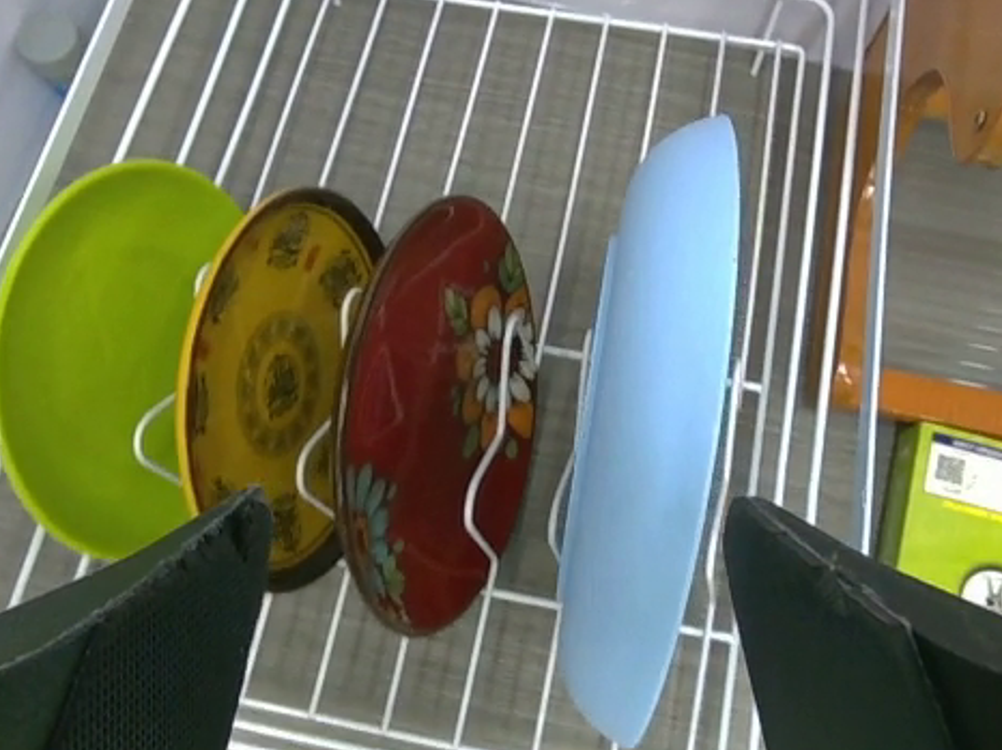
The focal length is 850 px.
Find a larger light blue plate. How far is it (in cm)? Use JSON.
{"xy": [667, 297], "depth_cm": 19.5}
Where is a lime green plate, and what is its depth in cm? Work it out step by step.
Position in the image: (95, 301)
Edge pixels: (67, 545), (135, 162)
Apparent size = sqrt((135 - 67)**2 + (545 - 162)**2) = 389 px
Real size ~ 13.2 cm
Distance from the camera = focal length * real size / apparent size = 850 * 13.2 / 389 = 28.8 cm
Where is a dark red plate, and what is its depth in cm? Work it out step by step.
Position in the image: (424, 351)
Edge pixels: (417, 635), (452, 198)
Apparent size = sqrt((452 - 417)**2 + (635 - 198)**2) = 438 px
Real size ~ 15.4 cm
Distance from the camera = focal length * real size / apparent size = 850 * 15.4 / 438 = 29.9 cm
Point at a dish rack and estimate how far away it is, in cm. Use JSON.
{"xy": [276, 65], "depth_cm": 44.4}
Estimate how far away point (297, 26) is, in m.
0.451
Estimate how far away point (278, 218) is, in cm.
29.3
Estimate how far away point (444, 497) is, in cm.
30.7
